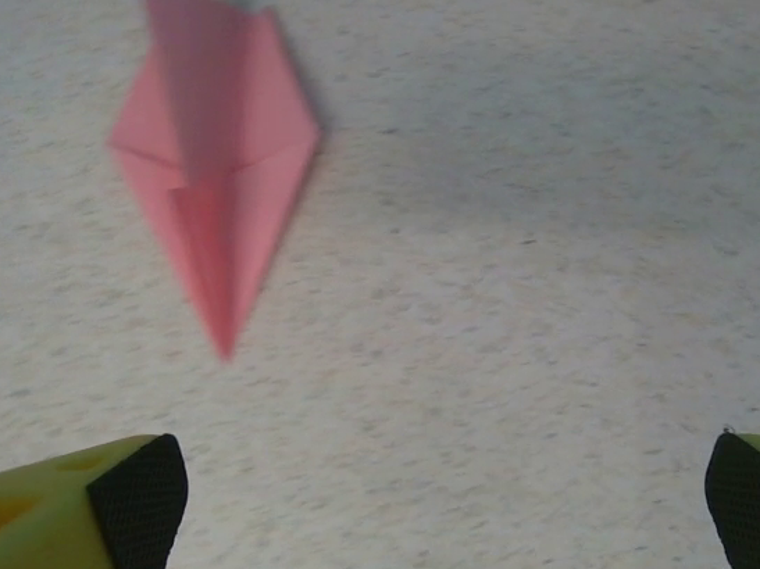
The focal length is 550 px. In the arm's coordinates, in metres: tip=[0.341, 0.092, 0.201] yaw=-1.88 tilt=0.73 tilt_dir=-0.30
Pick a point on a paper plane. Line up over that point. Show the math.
Paper plane: at (214, 138)
Spot straight below the gripper: (444, 430)
Gap right in the image: about -0.128 m
Gap up in the image: about 0.158 m
Image right, in the arm's axes = (cos(yaw), sin(yaw)) = (cos(-1.88), sin(-1.88)) = (-0.304, -0.953)
Image up, in the arm's axes = (-sin(yaw), cos(yaw)) = (0.953, -0.304)
Move = gap right * image right + gap up * image up = -0.128 * (-0.304, -0.953) + 0.158 * (0.953, -0.304) = (0.189, 0.074) m
Goal = tip + move = (0.341, 0.092) + (0.189, 0.074) = (0.530, 0.166) m
Distance to move = sqrt(0.189^2 + 0.074^2) = 0.203 m
Lined up before the move (within 0.02 m)? 0.203 >= 0.02, so no
